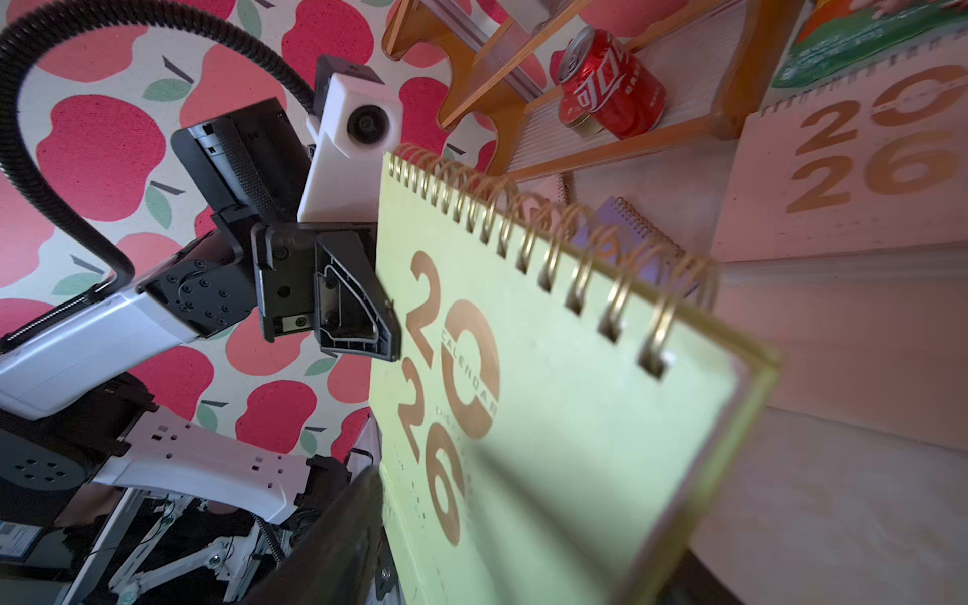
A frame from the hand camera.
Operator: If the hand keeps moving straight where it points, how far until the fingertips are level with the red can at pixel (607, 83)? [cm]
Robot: 34.0
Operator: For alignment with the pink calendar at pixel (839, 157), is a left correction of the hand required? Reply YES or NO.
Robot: NO
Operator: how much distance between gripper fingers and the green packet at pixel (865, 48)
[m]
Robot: 0.352
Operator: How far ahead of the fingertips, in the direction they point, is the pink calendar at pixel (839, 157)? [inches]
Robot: 6.6
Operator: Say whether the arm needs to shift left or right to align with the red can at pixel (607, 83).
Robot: right
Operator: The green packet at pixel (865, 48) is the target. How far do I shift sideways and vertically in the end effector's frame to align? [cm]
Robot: 25.2 right, 12.5 up
